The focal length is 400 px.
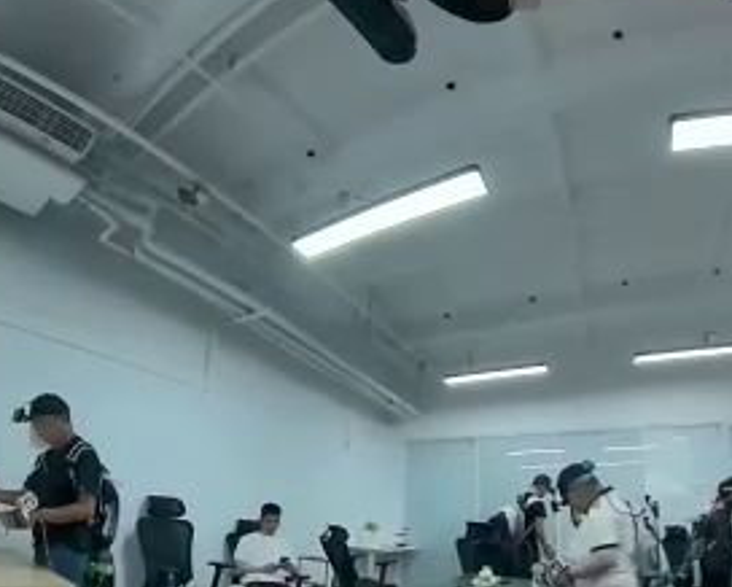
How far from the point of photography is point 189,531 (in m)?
2.427

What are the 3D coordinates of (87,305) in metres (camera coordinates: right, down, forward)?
(-1.988, -0.032, 2.572)

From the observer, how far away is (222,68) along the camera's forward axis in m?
2.353

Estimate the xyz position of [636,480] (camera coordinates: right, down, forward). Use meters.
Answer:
(3.425, 1.970, 4.398)

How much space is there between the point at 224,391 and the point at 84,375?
1341 millimetres

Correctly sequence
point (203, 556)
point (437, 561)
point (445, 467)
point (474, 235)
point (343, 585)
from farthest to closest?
point (445, 467) > point (437, 561) > point (474, 235) > point (343, 585) > point (203, 556)

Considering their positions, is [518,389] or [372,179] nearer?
[372,179]

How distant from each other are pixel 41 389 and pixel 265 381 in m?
2.217

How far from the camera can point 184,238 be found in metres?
3.176

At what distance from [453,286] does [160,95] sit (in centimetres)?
355.1

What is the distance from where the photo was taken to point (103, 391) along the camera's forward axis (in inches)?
95.95

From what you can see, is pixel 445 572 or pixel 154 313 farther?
pixel 445 572

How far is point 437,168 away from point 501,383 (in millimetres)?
3655

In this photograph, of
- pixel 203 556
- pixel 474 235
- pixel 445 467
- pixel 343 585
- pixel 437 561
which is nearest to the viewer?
pixel 203 556

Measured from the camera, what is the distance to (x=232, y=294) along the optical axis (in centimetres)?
310.8

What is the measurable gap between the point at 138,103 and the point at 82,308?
56.91 inches

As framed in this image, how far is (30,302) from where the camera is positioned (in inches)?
86.08

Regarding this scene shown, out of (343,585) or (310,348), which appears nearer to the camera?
(343,585)

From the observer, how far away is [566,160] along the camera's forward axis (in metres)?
3.304

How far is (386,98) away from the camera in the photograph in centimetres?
286.1

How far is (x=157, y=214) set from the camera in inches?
117.35

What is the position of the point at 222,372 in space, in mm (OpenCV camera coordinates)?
(-1292, 679, 3492)

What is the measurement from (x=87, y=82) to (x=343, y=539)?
4.128 metres
